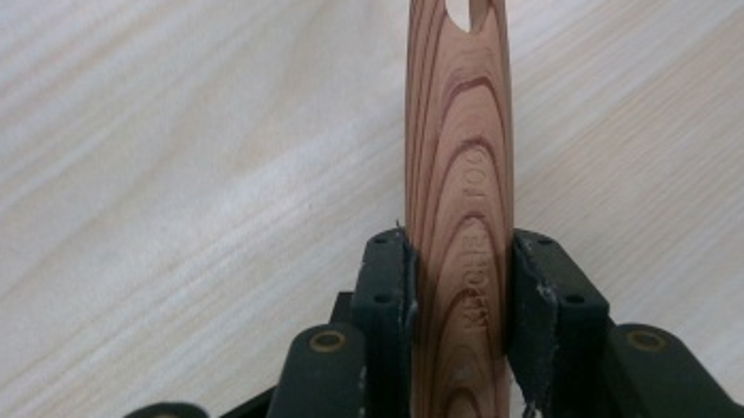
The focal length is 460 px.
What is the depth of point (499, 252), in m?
0.088
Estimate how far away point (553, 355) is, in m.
0.072
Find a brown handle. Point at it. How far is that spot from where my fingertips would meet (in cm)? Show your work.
Where the fingertips would meet: pixel (464, 261), depth ≈ 11.2 cm
Brown handle: pixel (457, 75), depth ≈ 8.2 cm
Forward = object depth - fingertip depth = 8.2 - 11.2 = -3.0 cm
Right of the fingertips ≈ -0.4 cm
Down from the fingertips ≈ -3.5 cm
Straight-line distance = sqrt(forward^2 + right^2 + down^2) = sqrt((-3.0)^2 + (-0.4)^2 + (-3.5)^2) = 4.6 cm
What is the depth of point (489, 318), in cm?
8.8
